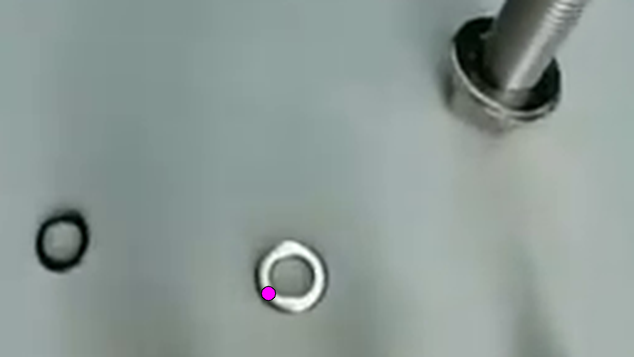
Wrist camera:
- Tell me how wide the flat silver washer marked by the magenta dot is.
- Best guess: 0.8 inches.
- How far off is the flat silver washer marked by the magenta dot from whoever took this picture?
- Somewhere near 5.5 inches.
